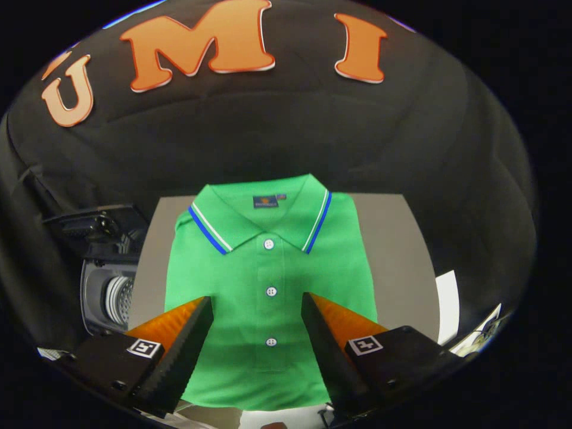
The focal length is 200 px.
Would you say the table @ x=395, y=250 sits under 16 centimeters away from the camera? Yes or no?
no
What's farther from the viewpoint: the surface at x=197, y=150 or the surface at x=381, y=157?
surface at x=381, y=157
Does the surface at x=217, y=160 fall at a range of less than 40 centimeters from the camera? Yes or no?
no
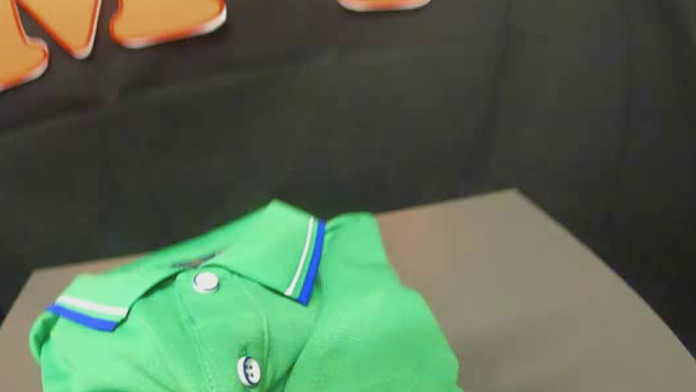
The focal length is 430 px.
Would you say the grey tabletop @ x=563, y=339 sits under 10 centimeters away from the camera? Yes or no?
no
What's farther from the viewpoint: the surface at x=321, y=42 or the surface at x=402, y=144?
surface at x=402, y=144
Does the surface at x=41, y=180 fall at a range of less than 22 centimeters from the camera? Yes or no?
no
